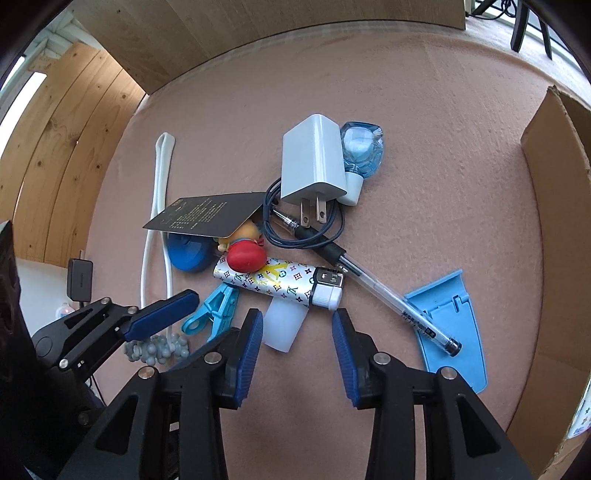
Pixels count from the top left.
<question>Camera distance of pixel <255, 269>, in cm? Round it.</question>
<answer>13 cm</answer>
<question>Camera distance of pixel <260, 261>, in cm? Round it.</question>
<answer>13 cm</answer>
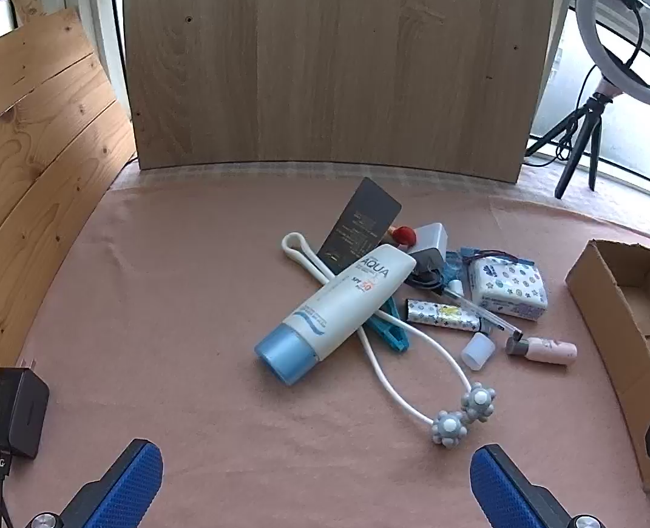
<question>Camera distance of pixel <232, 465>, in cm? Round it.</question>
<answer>23 cm</answer>
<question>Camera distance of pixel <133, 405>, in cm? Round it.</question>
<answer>26 cm</answer>
